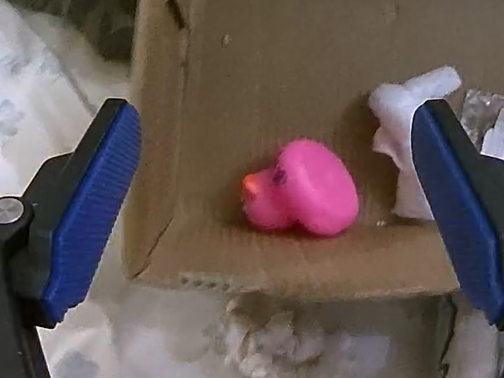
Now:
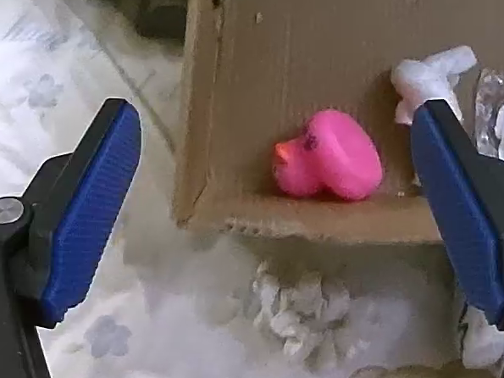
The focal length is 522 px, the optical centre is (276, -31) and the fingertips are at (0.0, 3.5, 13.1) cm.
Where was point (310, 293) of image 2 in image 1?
[281, 335]
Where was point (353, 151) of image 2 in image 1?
[326, 185]
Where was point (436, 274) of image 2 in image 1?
[417, 308]
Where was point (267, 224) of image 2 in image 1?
[236, 261]
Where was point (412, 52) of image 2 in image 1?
[391, 74]
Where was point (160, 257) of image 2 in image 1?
[127, 293]
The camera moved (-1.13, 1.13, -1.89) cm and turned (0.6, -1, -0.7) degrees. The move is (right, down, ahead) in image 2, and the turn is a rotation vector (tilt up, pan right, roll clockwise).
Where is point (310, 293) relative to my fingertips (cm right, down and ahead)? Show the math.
Match in image 1: (281, 335)
Lens distortion: too large to triangulate
Depth by eye: about 18.7 cm
Right of the camera: about 1.4 cm
Down from the camera: about 13.5 cm
Offset = (right, down, depth) - fingertips = (1.4, 13.5, 18.7) - (0.0, 3.5, 13.1) = (1.4, 10.0, 5.6) cm
Would closing now pinch that exact spot? no
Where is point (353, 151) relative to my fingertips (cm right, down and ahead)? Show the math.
Match in image 1: (326, 185)
Lens distortion: too large to triangulate
Depth by eye: about 22.3 cm
Right of the camera: about 3.5 cm
Down from the camera: about 8.2 cm
Offset = (right, down, depth) - fingertips = (3.5, 8.2, 22.3) - (0.0, 3.5, 13.1) = (3.5, 4.7, 9.2) cm
Would closing now pinch that exact spot? no
